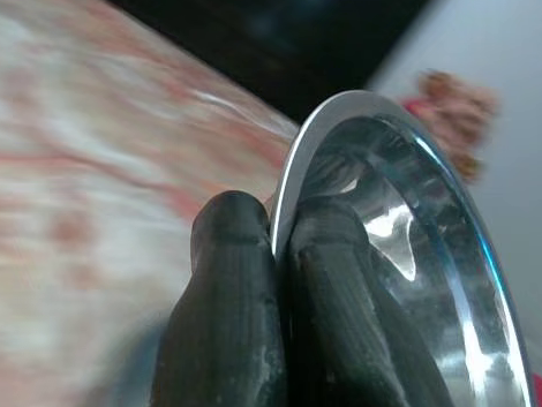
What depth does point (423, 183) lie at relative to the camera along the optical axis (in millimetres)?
184

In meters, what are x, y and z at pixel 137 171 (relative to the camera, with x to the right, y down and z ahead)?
(-0.122, -0.029, 0.422)

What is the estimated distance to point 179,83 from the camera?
68.1 centimetres

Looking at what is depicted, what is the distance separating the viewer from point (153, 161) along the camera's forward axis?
454 mm

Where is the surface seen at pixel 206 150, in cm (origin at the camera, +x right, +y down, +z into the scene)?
(-7.8, -6.3, 56.1)

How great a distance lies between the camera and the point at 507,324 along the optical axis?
191mm

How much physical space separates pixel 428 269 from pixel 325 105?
104 mm

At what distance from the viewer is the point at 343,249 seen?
76 millimetres

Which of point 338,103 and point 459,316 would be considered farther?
point 459,316

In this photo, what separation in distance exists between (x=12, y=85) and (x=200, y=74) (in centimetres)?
41.7

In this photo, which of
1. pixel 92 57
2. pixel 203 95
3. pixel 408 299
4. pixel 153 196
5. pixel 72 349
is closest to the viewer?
pixel 408 299

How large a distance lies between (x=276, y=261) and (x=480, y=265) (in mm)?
140

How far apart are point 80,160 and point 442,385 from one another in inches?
14.25

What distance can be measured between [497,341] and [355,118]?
117 millimetres

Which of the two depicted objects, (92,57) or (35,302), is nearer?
(35,302)

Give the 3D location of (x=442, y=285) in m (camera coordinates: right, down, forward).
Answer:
(0.069, 0.033, 0.194)

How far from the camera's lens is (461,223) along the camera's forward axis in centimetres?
19.1

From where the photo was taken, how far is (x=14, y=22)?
49.0cm

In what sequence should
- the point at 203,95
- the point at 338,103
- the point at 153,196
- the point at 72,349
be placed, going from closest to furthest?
the point at 338,103, the point at 72,349, the point at 153,196, the point at 203,95

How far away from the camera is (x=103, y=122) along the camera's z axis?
0.448 metres

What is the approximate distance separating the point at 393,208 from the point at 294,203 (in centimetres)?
9.9

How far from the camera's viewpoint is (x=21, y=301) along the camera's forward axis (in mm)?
243

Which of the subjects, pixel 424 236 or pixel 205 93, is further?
pixel 205 93
